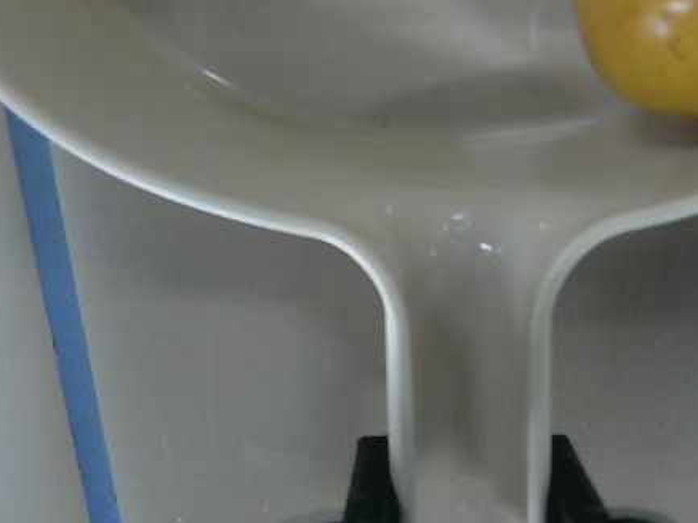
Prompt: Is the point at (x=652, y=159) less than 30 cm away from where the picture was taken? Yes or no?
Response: Yes.

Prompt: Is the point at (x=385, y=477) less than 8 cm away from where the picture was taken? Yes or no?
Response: No.

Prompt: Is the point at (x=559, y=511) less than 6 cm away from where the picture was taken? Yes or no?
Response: No.

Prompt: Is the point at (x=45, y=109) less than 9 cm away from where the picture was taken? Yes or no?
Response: No.

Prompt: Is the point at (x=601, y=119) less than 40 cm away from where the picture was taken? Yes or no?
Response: Yes.

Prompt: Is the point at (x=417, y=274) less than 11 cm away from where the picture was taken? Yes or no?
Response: No.

